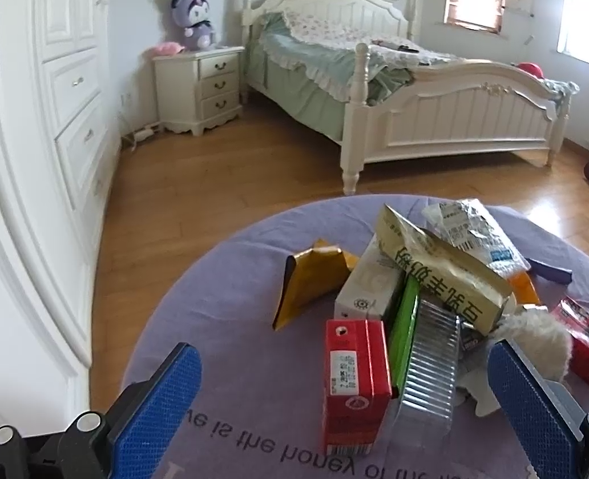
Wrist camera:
From where this photo was taken, how far away is the white bed near (x=395, y=99) in centimetres?
The photo places the white bed near (x=395, y=99) at a depth of 144.5cm.

Distance from camera to the red carton near (x=356, y=379): does it exceed 40cm? (Y/N)
N

Is the spot at pixel (x=352, y=71) nearer than 70cm to the camera or not? (Y/N)
N

For this image, determine the depth of the gold wrapper near (x=309, y=279). Measure in centimetres.
The gold wrapper near (x=309, y=279) appears at a camera distance of 29.5cm.

Is it more than 9.5cm from the camera to the green pack near (x=404, y=327)? (Y/N)
Y

Tell me if the spot at pixel (x=462, y=33) is farther away than the spot at pixel (x=583, y=345). (Y/N)
Y

In this picture, how far from the camera is the beige bag near (x=443, y=279) in centimetres?
The photo places the beige bag near (x=443, y=279) at a depth of 24.8cm.

Give me the direct distance from the green pack near (x=404, y=327) to the white bed near (x=395, y=99). Measure in centimetres.
The Euclidean distance from the green pack near (x=404, y=327) to the white bed near (x=395, y=99) measures 144.1cm.

